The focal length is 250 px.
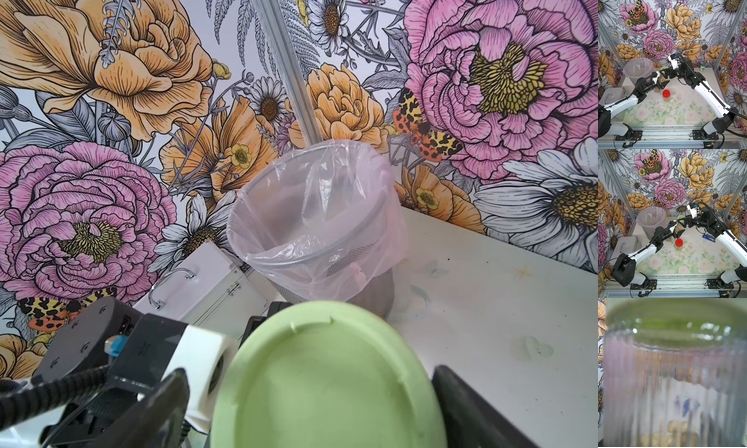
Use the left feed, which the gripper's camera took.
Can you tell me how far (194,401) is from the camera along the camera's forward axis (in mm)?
103

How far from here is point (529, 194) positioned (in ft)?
1.393

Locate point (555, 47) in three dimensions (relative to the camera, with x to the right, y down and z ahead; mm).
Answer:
(317, -204, 306)

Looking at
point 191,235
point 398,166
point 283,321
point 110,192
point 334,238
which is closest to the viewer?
point 283,321

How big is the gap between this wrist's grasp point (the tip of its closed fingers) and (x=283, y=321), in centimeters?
2.2

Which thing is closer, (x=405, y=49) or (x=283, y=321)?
(x=283, y=321)

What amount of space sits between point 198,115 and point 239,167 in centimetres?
14.9

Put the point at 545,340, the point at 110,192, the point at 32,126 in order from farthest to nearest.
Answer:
the point at 110,192 > the point at 32,126 > the point at 545,340

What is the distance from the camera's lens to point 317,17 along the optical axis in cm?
53.9

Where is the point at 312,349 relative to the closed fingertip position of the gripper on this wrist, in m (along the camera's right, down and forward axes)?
(0.001, -0.006, 0.009)

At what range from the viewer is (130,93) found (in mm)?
508

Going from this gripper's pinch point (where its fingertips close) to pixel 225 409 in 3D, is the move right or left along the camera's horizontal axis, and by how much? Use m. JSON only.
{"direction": "left", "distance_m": 0.032}

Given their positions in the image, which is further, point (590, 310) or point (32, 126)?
point (32, 126)

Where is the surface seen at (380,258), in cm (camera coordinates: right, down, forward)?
(11.2, 4.5, 33.9)

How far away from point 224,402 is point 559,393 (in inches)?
19.35

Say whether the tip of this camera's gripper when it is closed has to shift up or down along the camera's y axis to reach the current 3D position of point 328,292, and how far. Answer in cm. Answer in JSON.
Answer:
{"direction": "down", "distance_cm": 3.1}

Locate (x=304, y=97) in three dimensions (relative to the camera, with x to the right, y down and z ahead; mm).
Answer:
(18, -329, 713)

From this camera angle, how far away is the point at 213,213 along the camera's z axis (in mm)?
678

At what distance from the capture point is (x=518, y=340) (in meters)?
0.390

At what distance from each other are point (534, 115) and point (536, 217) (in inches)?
7.13

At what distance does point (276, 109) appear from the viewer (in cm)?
69.8

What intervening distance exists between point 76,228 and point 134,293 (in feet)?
0.605

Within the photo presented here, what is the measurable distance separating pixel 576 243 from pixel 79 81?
2.952ft

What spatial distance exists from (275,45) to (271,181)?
378mm

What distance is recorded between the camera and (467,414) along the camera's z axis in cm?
7.0

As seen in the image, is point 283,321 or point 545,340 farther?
point 545,340

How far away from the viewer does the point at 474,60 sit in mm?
375
